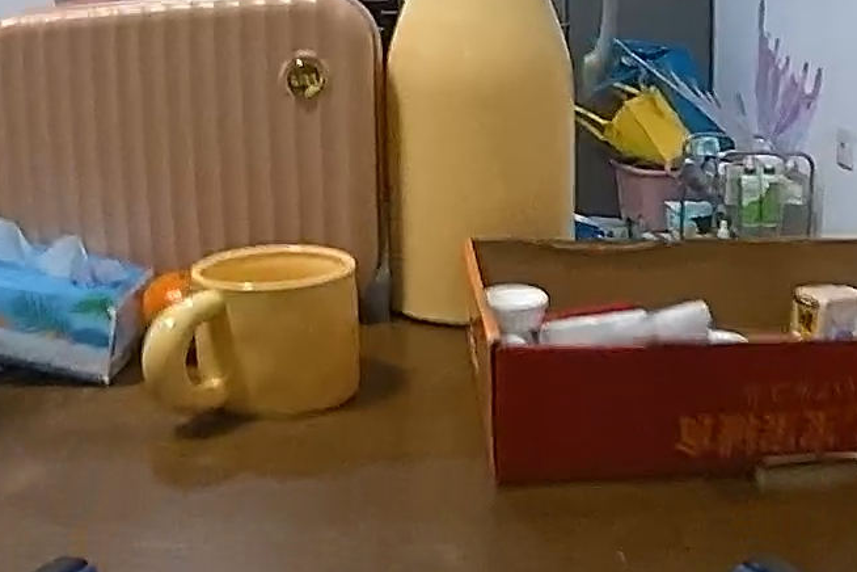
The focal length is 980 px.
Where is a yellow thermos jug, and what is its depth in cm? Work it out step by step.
Pixel: (481, 106)
Edges: (388, 99), (573, 113)
Size in pixels = sqrt((573 - 388)**2 + (113 - 99)**2) = 186 px
True size ~ 13.5 cm
Depth = focal length * true size / size in pixels = 980 * 13.5 / 186 = 71.1 cm
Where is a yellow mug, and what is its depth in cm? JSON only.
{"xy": [265, 329], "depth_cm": 53.5}
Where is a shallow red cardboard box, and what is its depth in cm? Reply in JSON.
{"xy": [779, 400], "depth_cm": 44.9}
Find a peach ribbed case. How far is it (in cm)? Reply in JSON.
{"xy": [173, 127], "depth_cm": 67.1}
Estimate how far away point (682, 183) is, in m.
2.491
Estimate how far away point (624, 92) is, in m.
2.964
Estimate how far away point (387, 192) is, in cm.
71.9
